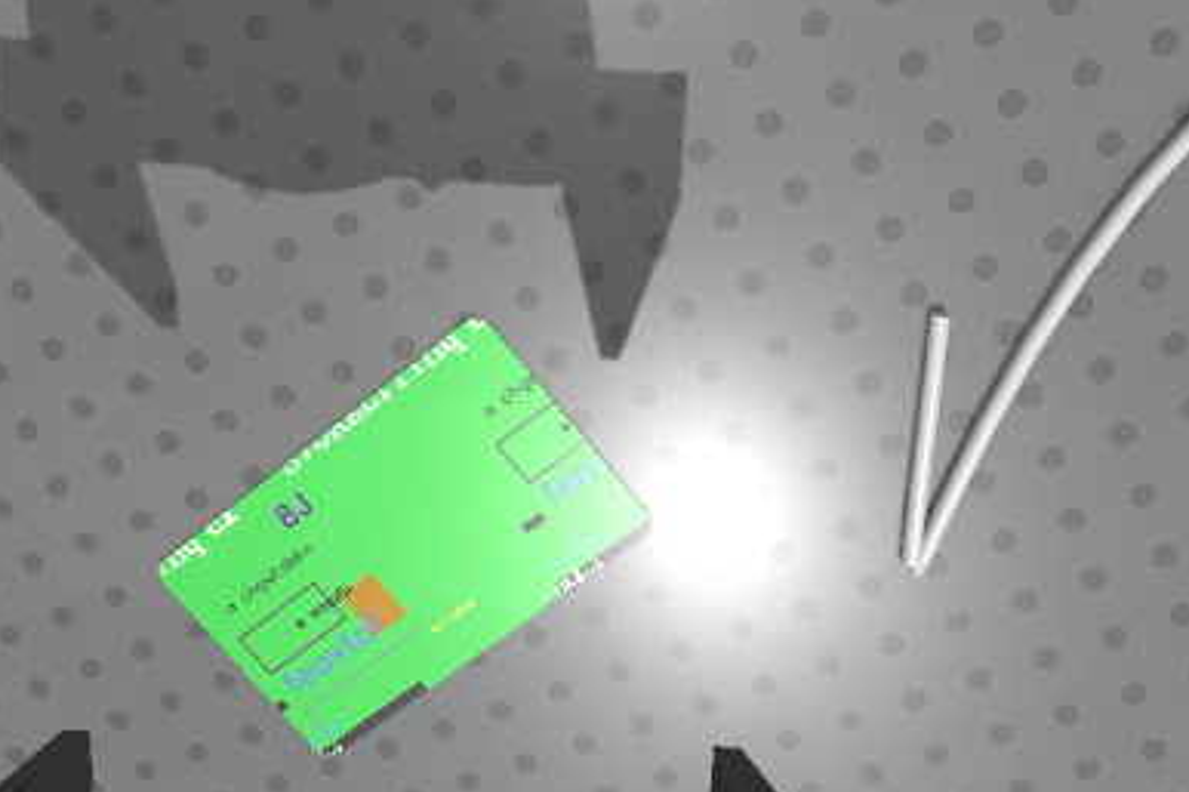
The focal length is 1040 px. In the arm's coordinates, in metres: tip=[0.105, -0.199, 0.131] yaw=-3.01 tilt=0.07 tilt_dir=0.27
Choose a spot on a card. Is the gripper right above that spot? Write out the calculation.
Card: at (405, 540)
Going straight down, the gripper lands at: (463, 505)
Error right in the image: about -0.011 m
Error up in the image: about -0.008 m
Image right, in the arm's axes = (cos(yaw), sin(yaw)) = (cos(-3.01), sin(-3.01)) = (-0.991, -0.131)
Image up, in the arm's axes = (-sin(yaw), cos(yaw)) = (0.131, -0.991)
Move = error right * image right + error up * image up = -0.011 * (-0.991, -0.131) + (-0.008) * (0.131, -0.991) = (0.010, 0.009) m
New position = tip + move = (0.105, -0.199) + (0.010, 0.009) = (0.115, -0.190) m
Length of the move = sqrt(0.010^2 + 0.009^2) = 0.013 m
Lined up (within 0.02 m)? 0.013 < 0.02, so yes
